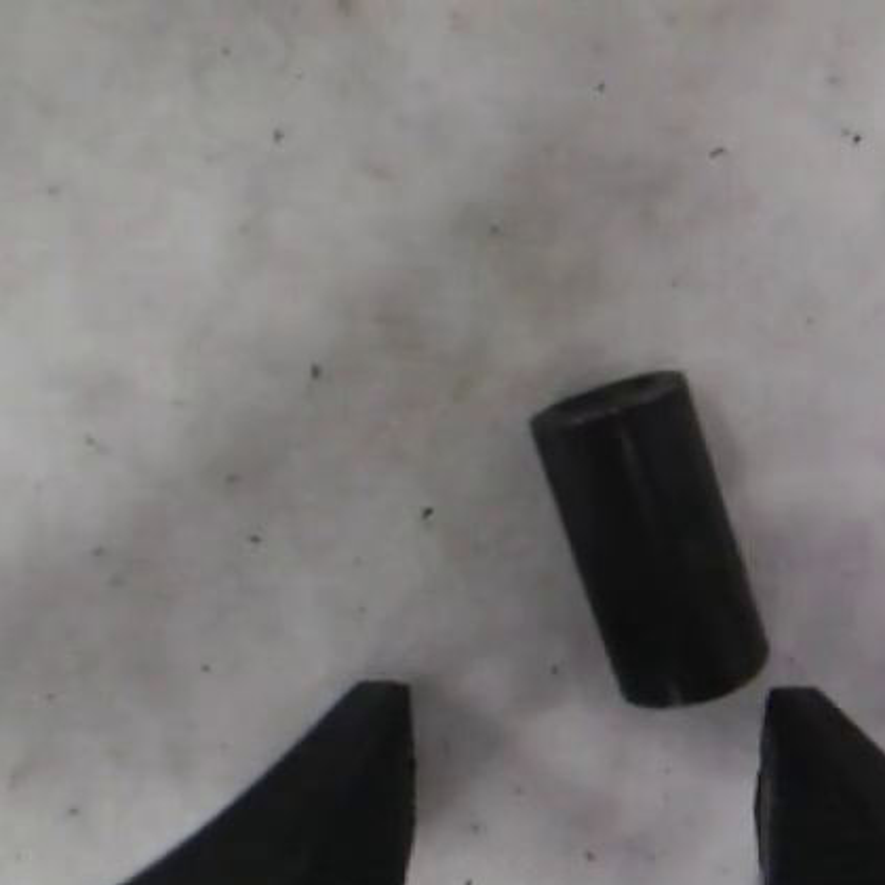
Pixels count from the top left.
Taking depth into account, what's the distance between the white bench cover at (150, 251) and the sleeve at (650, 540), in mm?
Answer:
61 mm
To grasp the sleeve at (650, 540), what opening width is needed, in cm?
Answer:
1.8 cm
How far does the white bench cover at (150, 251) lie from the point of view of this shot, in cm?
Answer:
11.0 cm
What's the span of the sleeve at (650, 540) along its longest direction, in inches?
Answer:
1.4 in
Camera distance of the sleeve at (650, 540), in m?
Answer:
0.109 m
